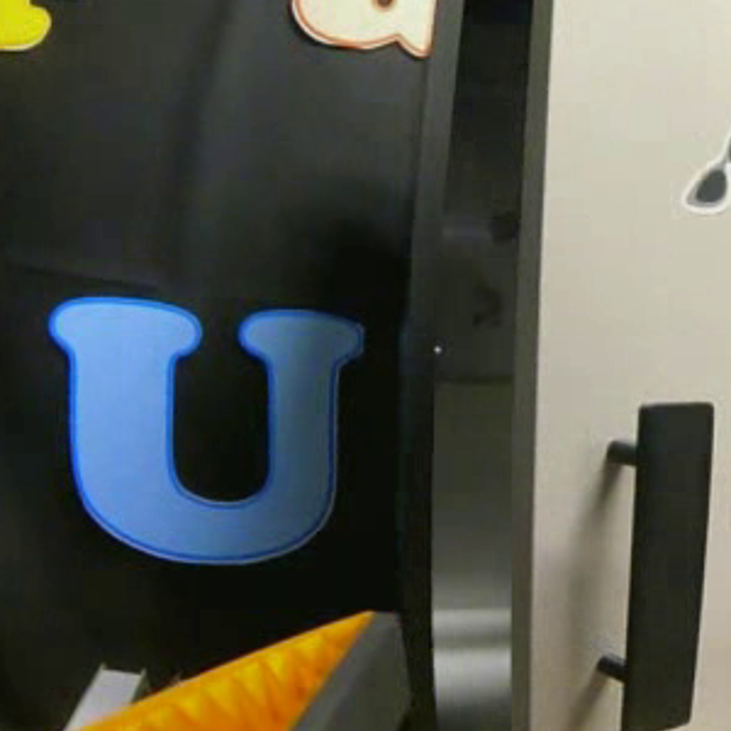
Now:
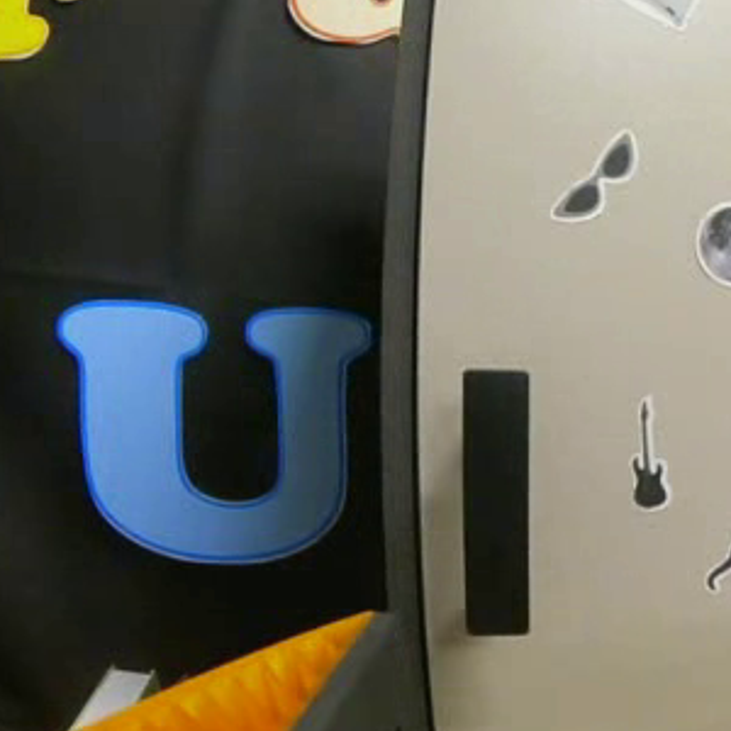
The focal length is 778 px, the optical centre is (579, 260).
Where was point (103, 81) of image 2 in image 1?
[103, 76]
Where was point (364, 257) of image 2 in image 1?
[365, 260]
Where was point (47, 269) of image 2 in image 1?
[39, 264]
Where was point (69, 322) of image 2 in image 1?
[61, 319]
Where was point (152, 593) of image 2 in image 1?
[141, 593]
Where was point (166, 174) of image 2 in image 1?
[165, 172]
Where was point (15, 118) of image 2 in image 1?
[13, 110]
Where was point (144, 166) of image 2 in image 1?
[143, 164]
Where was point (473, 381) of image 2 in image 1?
moved
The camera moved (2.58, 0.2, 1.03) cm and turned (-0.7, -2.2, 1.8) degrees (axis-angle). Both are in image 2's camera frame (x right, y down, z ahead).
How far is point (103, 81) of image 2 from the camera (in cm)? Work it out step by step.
Match in image 1: (103, 76)
Lens distortion: too large to triangulate
Estimated depth ~ 70.6 cm
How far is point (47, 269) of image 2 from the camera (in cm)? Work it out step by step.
Match in image 1: (39, 264)
Lens distortion: too large to triangulate
Estimated depth ~ 66.3 cm
